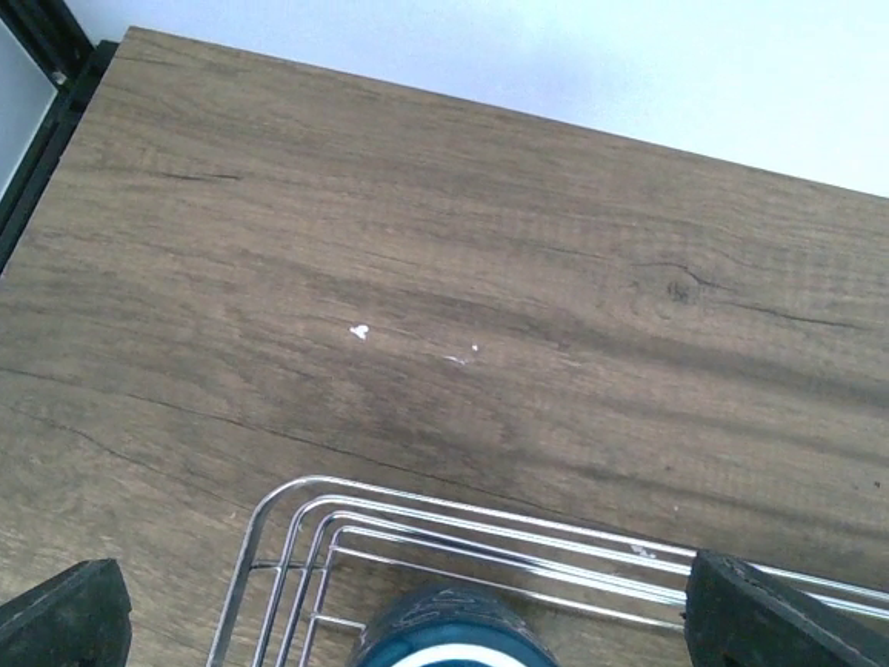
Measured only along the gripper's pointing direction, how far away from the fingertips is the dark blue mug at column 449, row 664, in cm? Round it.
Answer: 5 cm.
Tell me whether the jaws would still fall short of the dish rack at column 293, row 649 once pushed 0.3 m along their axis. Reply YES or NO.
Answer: NO.
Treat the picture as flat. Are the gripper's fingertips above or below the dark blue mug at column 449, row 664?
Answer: Above.
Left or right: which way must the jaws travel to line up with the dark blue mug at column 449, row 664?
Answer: Right.
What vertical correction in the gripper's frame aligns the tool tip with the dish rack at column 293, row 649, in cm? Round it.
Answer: 17 cm down.
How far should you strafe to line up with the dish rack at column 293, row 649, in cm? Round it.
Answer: 5 cm to the left.
